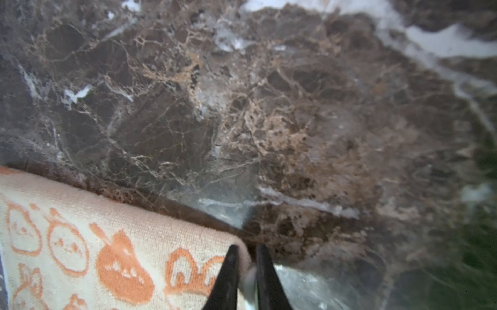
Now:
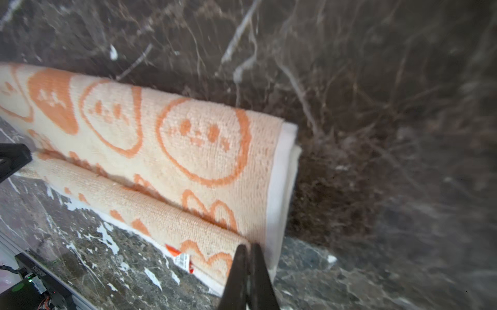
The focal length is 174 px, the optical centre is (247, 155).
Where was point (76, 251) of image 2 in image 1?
out of view
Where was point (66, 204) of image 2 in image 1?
out of view
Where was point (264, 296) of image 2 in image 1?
on the gripper
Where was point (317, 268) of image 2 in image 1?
out of view
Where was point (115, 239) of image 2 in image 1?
out of view
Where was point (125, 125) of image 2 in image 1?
out of view
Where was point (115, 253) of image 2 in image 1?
out of view
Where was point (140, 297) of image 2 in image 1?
out of view
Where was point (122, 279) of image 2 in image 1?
out of view
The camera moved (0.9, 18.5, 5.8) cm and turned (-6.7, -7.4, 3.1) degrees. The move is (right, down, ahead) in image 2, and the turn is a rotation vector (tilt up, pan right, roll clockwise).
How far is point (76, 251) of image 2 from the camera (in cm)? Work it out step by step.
Same point in image 1: out of view, so can't triangulate
Estimated depth ≈ 25.4 cm
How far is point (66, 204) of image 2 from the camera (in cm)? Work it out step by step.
Same point in image 1: out of view, so can't triangulate
Estimated depth ≈ 21.9 cm
